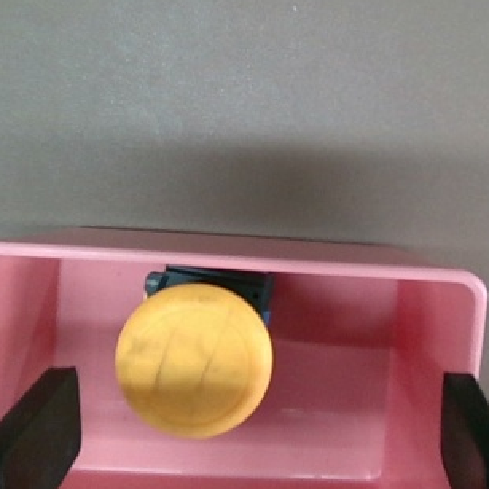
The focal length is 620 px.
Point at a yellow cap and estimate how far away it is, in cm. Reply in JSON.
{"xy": [195, 355], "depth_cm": 15.0}
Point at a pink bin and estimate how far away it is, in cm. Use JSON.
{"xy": [336, 456], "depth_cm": 23.9}
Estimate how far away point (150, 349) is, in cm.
14.9
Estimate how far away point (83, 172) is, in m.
0.227
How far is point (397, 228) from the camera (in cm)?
23.7
